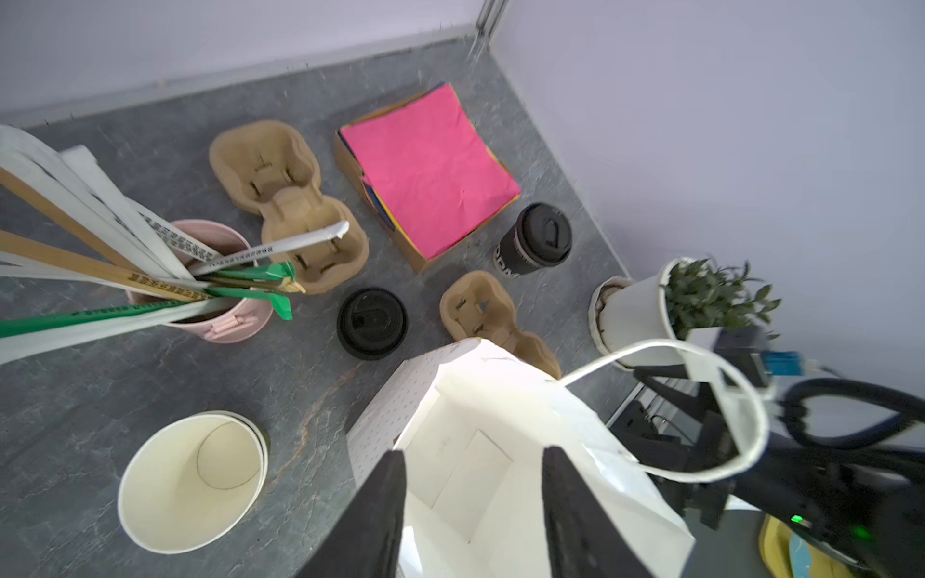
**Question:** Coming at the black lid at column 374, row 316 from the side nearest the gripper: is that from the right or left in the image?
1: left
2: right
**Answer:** 2

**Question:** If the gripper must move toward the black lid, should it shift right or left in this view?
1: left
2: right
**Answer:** 1

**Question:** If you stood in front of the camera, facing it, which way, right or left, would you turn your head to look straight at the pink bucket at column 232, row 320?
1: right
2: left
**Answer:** 1

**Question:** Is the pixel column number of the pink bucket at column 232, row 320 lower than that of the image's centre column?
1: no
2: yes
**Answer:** 2

